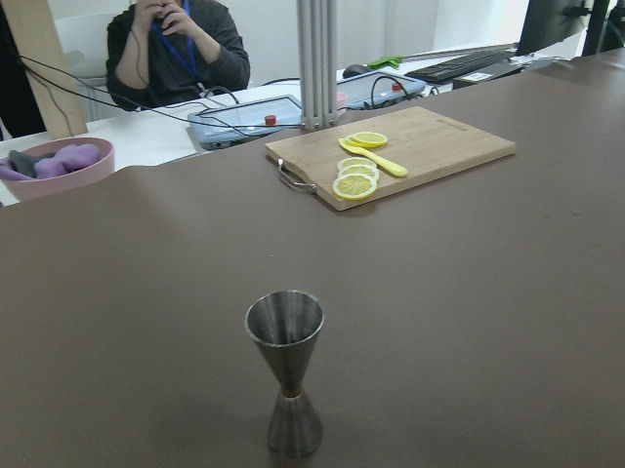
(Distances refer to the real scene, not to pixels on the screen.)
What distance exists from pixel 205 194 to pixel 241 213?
0.082m

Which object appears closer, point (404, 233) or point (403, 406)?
point (403, 406)

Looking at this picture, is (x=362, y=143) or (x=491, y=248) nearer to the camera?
(x=491, y=248)

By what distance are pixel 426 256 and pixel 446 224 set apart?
0.249 feet

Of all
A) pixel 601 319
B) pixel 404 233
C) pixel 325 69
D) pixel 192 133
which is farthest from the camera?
pixel 192 133

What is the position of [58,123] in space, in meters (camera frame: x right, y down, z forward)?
(-0.652, -0.290, 1.159)

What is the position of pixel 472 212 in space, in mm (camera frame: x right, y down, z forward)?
(203, -31, 580)

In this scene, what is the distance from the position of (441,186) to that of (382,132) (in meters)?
0.187

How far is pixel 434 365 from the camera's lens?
37.9 cm

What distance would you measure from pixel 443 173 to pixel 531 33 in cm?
70.5

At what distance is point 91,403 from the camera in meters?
0.364

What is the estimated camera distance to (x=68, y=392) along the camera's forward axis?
1.229ft

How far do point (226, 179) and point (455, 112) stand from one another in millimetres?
484

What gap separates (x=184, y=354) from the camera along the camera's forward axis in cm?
40.3

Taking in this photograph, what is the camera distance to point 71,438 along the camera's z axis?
338 millimetres

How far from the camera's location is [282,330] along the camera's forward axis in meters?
0.289

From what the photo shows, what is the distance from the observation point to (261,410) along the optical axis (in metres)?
0.350

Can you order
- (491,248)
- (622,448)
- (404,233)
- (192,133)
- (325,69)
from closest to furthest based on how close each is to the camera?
(622,448)
(491,248)
(404,233)
(325,69)
(192,133)

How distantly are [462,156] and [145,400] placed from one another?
542 millimetres

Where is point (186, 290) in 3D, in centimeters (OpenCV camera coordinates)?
(-13.4, 5.7, 47.9)

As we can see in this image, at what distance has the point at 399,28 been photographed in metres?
2.646

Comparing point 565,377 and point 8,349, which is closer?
point 565,377

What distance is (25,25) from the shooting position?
41.41 inches
